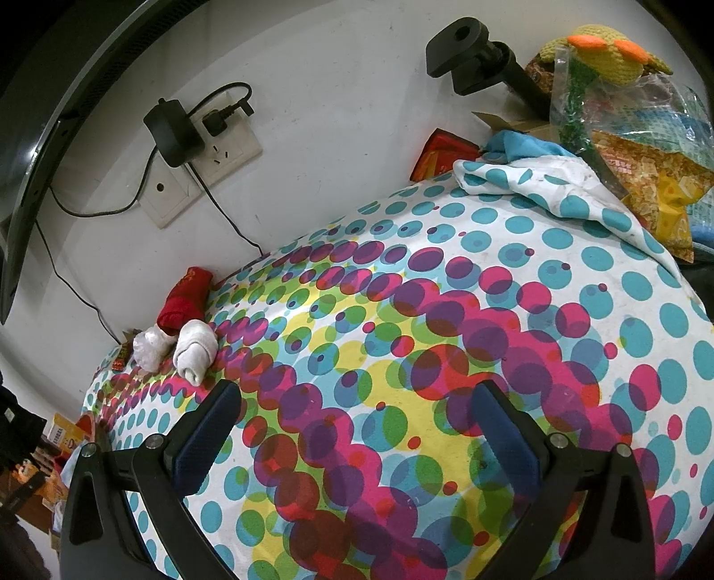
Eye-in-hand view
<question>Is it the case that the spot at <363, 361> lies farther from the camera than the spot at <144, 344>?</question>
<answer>no</answer>
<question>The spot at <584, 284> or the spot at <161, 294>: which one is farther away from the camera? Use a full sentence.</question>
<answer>Out of the spot at <584, 284> and the spot at <161, 294>, the one further from the camera is the spot at <161, 294>.</answer>
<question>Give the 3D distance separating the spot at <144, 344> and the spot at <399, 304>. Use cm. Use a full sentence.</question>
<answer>The distance separating the spot at <144, 344> and the spot at <399, 304> is roughly 31.2 cm.</answer>
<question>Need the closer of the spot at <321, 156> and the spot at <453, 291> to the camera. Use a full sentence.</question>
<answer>Between the spot at <453, 291> and the spot at <321, 156>, the nearer to the camera turns out to be the spot at <453, 291>.</answer>
